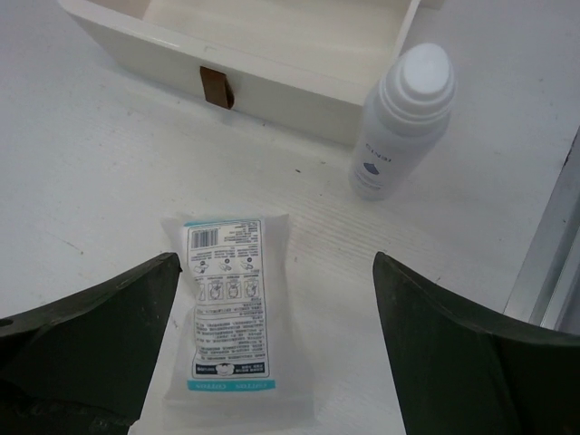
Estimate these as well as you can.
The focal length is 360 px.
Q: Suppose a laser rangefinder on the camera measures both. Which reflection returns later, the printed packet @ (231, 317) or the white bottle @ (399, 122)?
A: the printed packet
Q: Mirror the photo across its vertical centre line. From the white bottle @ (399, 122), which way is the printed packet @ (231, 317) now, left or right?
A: right
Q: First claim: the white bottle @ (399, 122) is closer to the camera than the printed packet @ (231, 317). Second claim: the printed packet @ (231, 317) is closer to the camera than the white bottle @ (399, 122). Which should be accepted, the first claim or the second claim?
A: the first claim
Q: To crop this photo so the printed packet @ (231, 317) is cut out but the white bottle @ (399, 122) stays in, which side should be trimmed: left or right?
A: left
